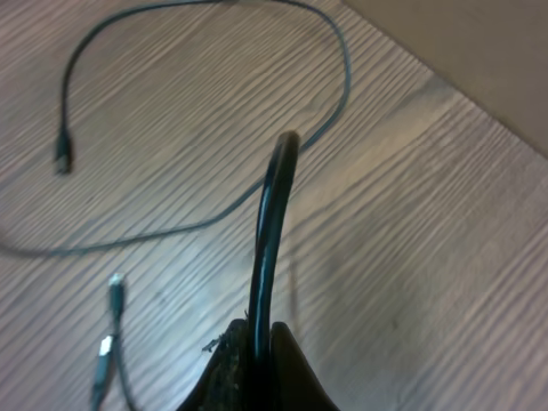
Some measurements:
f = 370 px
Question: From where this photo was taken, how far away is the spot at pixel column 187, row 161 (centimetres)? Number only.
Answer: 33.7

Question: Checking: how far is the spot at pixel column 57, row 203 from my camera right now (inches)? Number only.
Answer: 12.8

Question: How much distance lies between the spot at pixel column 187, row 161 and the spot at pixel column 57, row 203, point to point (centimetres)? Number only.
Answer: 12.1

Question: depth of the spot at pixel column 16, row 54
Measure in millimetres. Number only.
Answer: 365

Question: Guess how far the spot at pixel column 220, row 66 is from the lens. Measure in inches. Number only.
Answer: 14.4

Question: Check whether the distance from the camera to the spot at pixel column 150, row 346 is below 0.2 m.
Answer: no

